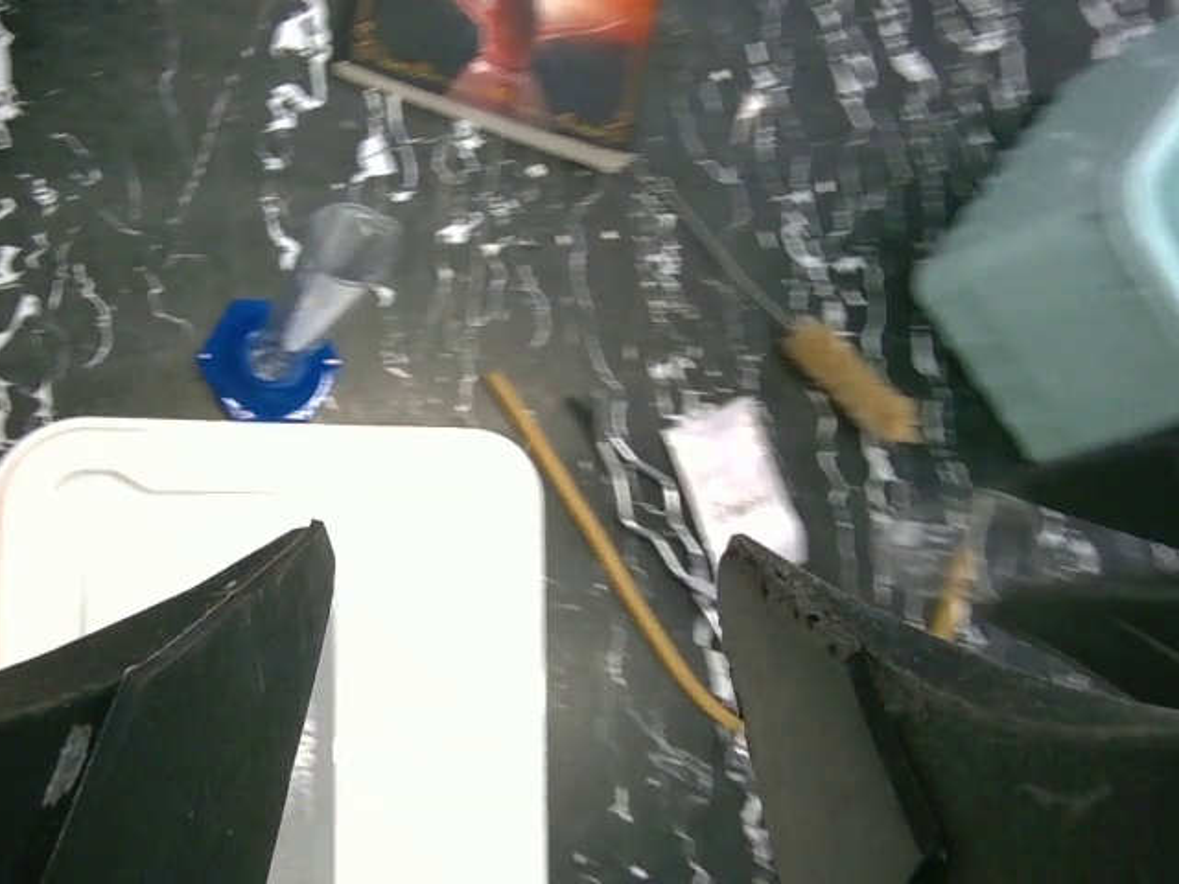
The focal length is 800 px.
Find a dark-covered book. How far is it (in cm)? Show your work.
Location: (525, 65)
Opposite edges: (350, 37), (640, 87)
Apparent size = √((640 − 350)² + (87 − 37)²) = 294 px
Actual size ≈ 14.2 cm
Depth = focal length × actual size ÷ apparent size = 800 × 14.2 ÷ 294 = 38.6 cm
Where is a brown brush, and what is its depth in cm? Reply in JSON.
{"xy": [885, 413], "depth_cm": 44.6}
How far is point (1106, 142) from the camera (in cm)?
41.4
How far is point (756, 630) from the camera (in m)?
0.12
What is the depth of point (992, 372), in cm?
48.8
